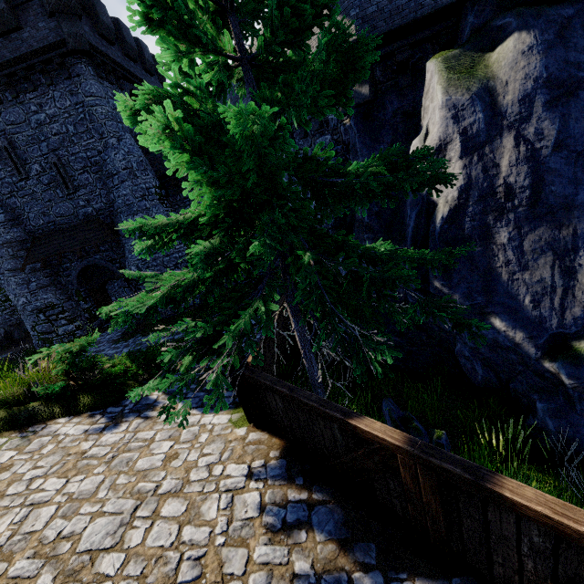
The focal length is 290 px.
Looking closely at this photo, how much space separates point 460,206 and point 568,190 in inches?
64.9

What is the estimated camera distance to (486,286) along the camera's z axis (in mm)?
5781

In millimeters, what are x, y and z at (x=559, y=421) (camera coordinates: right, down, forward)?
(4765, 2297, 5195)

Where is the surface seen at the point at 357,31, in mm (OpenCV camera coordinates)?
(1648, -6580, 7375)

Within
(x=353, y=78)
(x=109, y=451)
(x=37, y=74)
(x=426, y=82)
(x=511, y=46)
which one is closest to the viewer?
(x=353, y=78)

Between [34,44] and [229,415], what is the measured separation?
19839 mm

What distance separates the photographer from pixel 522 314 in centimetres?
546

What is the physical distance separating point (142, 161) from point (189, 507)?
1772cm

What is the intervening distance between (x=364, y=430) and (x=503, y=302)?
14.4 ft

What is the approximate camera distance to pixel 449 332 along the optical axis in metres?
6.83

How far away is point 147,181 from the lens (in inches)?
650

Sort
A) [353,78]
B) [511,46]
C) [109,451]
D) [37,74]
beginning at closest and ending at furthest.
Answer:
[353,78], [109,451], [511,46], [37,74]

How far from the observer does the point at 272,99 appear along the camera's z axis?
4.15 metres

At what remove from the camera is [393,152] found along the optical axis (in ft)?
15.2

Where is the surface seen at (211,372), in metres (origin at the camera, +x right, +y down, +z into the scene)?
(-1.02, 1.02, 3.69)

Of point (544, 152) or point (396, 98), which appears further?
point (396, 98)

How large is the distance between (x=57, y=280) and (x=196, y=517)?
66.8 ft

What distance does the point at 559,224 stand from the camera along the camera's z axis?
5234mm

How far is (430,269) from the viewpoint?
248 inches

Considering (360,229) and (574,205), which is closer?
(574,205)

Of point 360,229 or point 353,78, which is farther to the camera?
point 360,229

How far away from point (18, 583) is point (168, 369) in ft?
8.64

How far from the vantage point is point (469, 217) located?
5.89 meters
